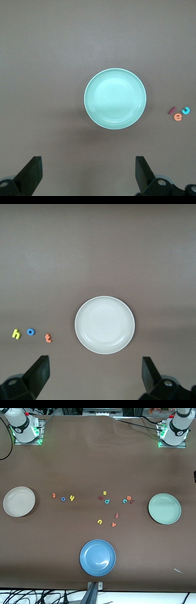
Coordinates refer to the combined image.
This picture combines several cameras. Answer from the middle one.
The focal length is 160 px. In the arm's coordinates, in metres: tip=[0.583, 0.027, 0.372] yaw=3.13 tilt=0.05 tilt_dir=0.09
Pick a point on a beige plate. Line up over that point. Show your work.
Beige plate: pixel (105, 325)
Spot straight below the gripper: (109, 307)
Offset right in the picture ≈ -0.015 m
Offset up in the picture ≈ -0.064 m
Picture right, in the arm's axes = (cos(yaw), sin(yaw)) = (cos(3.13), sin(3.13)) = (-1.000, 0.012)
Picture up, in the arm's axes = (-sin(yaw), cos(yaw)) = (-0.012, -1.000)
Move = offset right * picture right + offset up * picture up = -0.015 * (-1.000, 0.012) + (-0.064) * (-0.012, -1.000) = (0.016, 0.064) m
New position = tip + move = (0.583, 0.027) + (0.016, 0.064) = (0.599, 0.091) m
Distance to move = sqrt(0.016^2 + 0.064^2) = 0.066 m
Already lined up (within 0.02 m)? 0.066 >= 0.02, so no
